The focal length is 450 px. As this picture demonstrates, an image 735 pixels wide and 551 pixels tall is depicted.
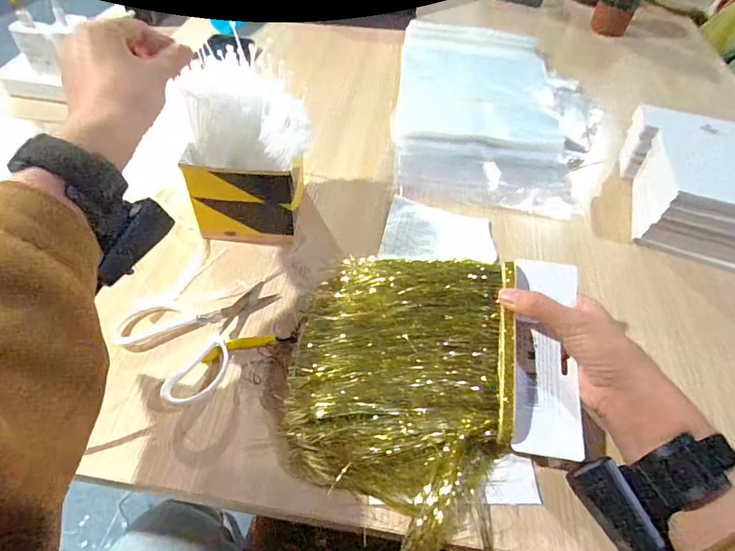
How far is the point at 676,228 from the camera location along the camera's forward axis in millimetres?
617

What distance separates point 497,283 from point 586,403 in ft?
0.388

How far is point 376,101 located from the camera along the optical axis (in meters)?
0.693

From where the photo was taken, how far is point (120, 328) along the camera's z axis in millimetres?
400

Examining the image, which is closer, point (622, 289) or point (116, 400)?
point (116, 400)

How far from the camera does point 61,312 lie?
0.749 ft

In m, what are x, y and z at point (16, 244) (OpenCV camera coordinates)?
(-0.178, -0.016, 0.226)

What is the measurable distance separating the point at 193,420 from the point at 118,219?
0.166 meters

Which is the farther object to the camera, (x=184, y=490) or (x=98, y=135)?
(x=184, y=490)

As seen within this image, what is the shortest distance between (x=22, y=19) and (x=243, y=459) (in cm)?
61.7

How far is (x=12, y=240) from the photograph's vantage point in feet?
0.741

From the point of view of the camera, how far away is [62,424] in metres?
0.219

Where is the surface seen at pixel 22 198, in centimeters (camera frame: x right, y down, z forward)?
(-18.9, -4.2, 24.4)

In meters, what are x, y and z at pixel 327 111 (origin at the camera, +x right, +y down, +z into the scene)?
(-0.059, -0.245, 0.666)

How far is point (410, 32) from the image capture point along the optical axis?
2.735ft

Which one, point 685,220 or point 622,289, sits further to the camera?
point 685,220

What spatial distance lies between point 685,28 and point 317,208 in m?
1.055

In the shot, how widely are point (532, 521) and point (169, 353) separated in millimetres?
326

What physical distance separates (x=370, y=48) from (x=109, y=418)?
73.9cm

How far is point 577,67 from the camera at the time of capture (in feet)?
3.477

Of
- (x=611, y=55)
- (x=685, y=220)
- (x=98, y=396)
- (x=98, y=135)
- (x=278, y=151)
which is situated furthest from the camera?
(x=611, y=55)

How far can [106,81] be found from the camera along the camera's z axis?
31.1 cm

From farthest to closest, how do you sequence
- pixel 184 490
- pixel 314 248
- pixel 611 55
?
pixel 611 55 > pixel 314 248 > pixel 184 490
